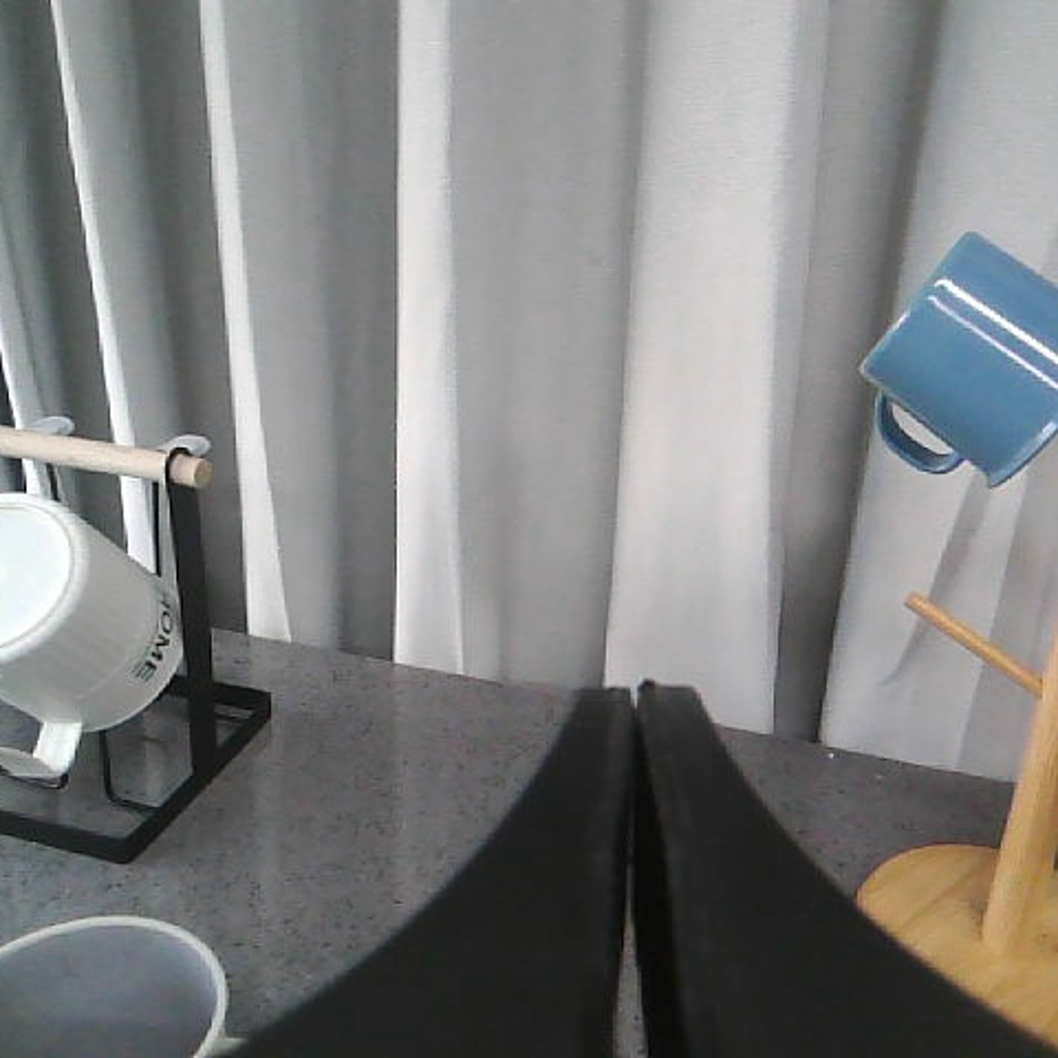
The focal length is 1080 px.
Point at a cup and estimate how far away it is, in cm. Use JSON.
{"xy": [992, 358], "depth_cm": 37.2}
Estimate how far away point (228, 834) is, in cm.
52.8
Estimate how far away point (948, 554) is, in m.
0.57
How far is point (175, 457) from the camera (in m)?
0.50
